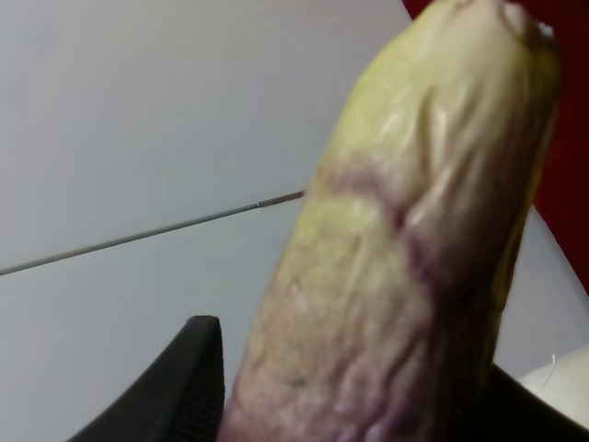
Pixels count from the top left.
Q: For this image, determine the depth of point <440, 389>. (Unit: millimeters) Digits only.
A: 80
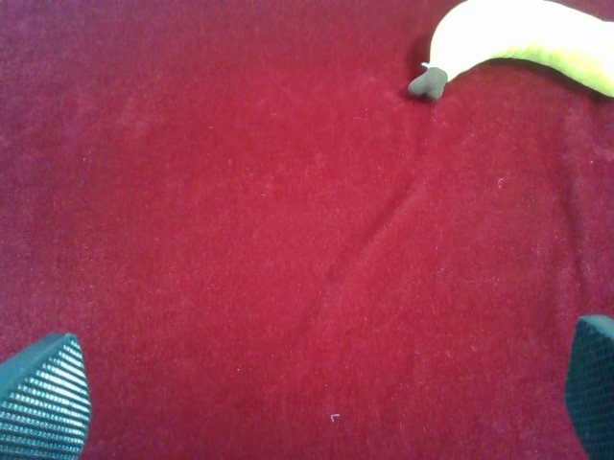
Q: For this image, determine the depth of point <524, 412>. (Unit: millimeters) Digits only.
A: 357
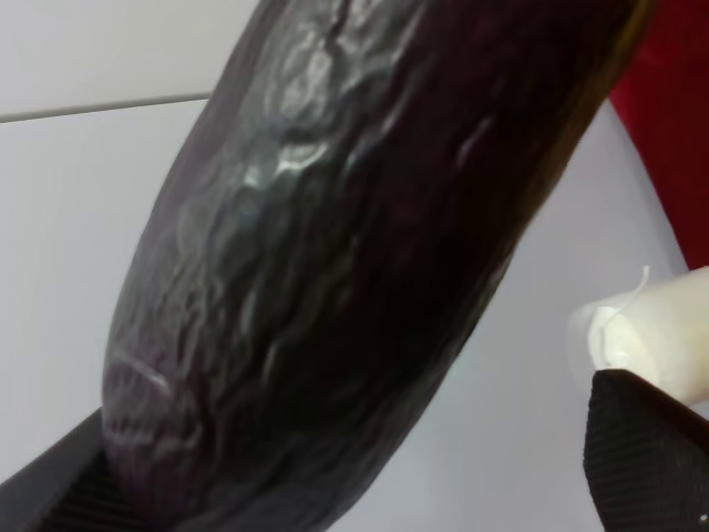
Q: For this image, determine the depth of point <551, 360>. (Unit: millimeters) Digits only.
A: 378
